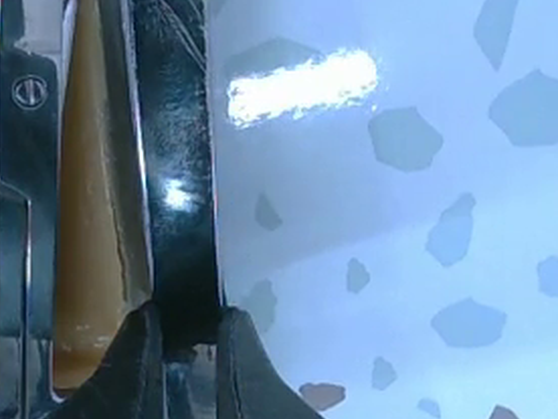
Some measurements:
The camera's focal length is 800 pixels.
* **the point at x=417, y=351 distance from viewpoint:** 0.18 meters.
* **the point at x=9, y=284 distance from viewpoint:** 0.14 meters.
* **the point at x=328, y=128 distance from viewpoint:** 0.15 meters.
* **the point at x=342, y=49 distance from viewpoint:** 0.14 meters.
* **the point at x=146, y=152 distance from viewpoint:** 0.13 meters.
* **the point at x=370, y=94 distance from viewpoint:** 0.15 meters.
